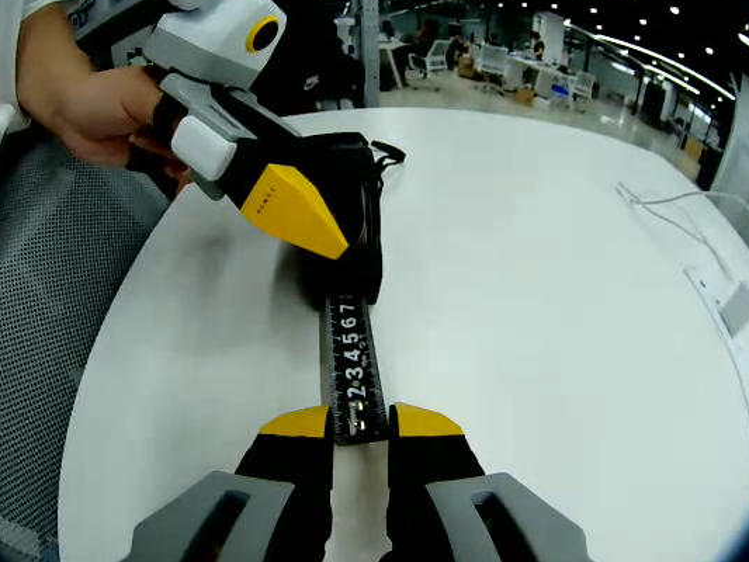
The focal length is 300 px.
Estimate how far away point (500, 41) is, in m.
3.73
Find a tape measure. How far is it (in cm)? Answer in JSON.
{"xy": [353, 391], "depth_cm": 11.5}
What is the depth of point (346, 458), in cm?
11.7
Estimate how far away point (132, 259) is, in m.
0.24
